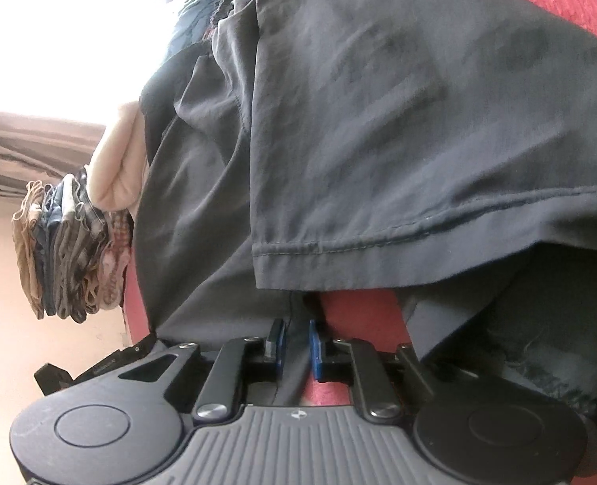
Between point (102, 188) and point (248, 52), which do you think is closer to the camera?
point (248, 52)

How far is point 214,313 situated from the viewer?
195mm

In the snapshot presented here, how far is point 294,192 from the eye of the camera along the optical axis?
13.4cm

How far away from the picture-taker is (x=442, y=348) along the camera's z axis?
2.99 inches

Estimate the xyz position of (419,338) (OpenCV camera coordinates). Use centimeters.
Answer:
(3.5, 2.8, 7.8)

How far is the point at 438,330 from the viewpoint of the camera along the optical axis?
76 millimetres

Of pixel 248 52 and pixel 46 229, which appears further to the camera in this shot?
pixel 46 229

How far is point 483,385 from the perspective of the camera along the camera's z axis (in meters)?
0.055

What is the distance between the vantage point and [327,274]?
0.366 ft

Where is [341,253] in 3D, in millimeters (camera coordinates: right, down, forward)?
(16, 4, 108)

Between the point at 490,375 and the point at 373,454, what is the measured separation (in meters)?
0.051

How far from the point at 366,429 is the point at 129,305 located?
1.782ft

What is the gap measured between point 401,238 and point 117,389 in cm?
9.0

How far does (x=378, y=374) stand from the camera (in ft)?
0.236

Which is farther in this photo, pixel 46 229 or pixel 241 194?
pixel 46 229

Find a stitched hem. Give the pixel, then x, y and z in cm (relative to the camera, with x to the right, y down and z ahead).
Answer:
(421, 237), at (3.6, -0.2, 8.1)

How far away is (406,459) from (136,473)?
0.046m

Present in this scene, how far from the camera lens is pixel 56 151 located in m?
1.152
